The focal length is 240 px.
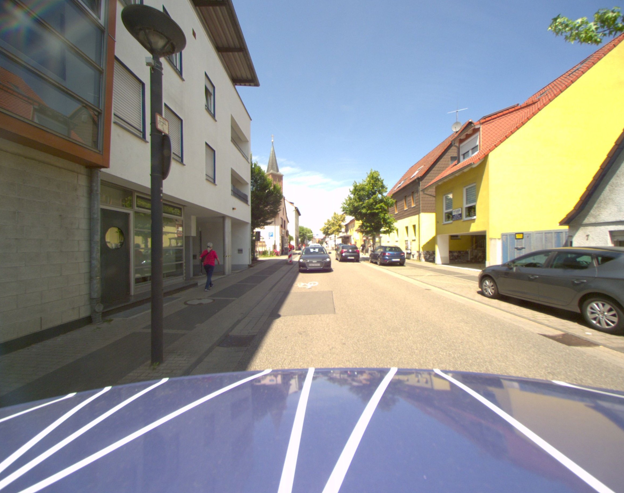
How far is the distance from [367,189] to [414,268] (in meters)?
7.79

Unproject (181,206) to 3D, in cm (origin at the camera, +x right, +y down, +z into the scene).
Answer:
(-440, -137, 826)

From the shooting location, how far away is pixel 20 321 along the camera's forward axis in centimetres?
357

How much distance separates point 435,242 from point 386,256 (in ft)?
21.1

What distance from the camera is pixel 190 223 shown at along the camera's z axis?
1195 centimetres

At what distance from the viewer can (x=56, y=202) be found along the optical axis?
4.07m

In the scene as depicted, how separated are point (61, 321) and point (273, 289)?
587 centimetres

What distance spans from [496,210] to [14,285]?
1618 cm

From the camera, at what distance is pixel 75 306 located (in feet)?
14.3

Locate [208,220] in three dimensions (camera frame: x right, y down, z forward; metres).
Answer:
(-5.56, -1.40, 13.09)

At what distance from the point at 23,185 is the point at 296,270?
12768mm

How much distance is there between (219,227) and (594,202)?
56.6ft

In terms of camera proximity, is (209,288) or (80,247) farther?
(209,288)

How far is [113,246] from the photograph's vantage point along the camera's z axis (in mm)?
6269

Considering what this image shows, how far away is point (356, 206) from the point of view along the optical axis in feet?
65.4

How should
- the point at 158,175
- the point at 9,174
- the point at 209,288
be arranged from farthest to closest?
1. the point at 209,288
2. the point at 9,174
3. the point at 158,175

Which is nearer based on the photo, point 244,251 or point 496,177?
point 496,177

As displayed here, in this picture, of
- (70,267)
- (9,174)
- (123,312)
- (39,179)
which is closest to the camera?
(9,174)

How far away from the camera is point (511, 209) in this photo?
12128mm

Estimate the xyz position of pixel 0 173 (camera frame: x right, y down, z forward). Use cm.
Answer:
(-427, -99, 334)

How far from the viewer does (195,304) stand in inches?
271

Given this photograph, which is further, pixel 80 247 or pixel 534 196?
pixel 534 196

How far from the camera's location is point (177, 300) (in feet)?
24.1
